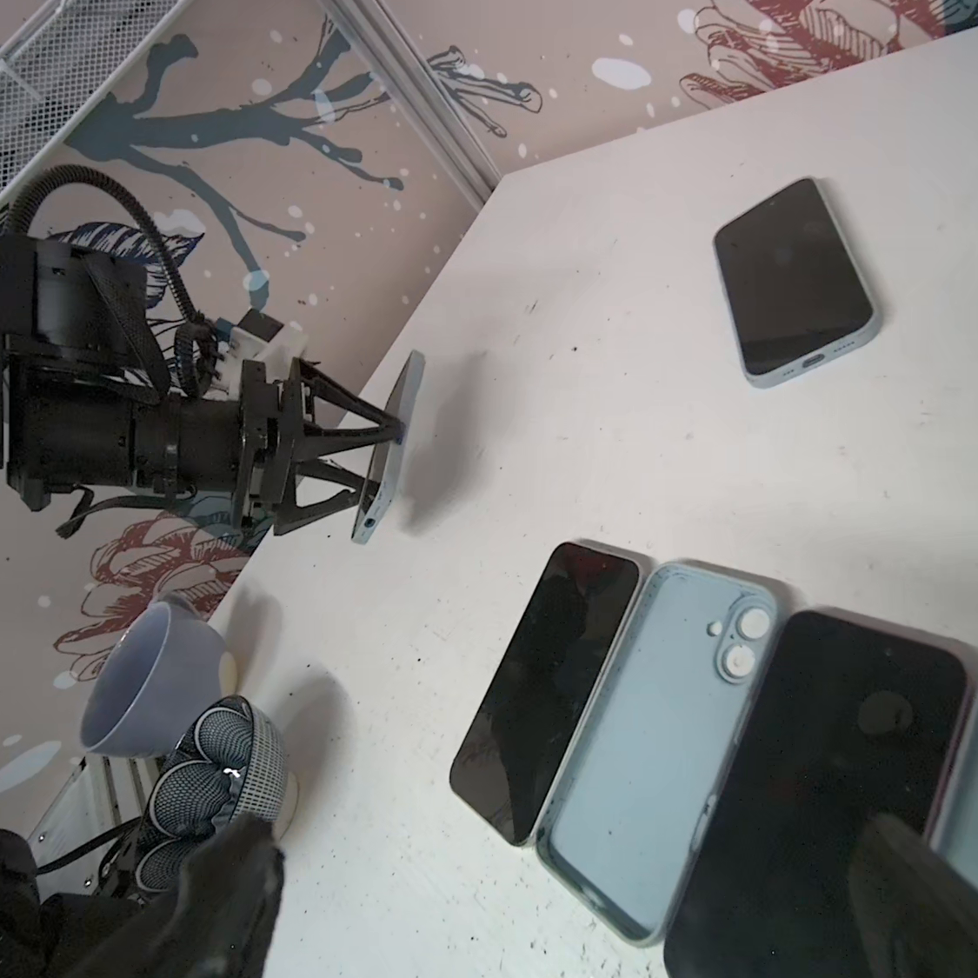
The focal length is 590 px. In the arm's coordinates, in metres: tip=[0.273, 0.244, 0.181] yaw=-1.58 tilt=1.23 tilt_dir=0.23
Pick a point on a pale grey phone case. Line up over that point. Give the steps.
Pale grey phone case: pixel (627, 816)
Where the gripper would land: (831, 941)
Offset right in the picture ≈ -0.076 m
Offset up in the picture ≈ 0.048 m
Picture right, in the arm's axes = (cos(yaw), sin(yaw)) = (cos(-1.58), sin(-1.58)) = (-0.009, -1.000)
Picture up, in the arm's axes = (-sin(yaw), cos(yaw)) = (1.000, -0.009)
Move = offset right × picture right + offset up × picture up = -0.076 × (-0.009, -1.000) + 0.048 × (1.000, -0.009) = (0.049, 0.076) m
New position = tip + move = (0.273, 0.244) + (0.049, 0.076) = (0.322, 0.320) m
Length of the move = √(0.049² + 0.076²) = 0.090 m
Lined up before the move (within 0.02 m)? 0.090 ≥ 0.02, so no
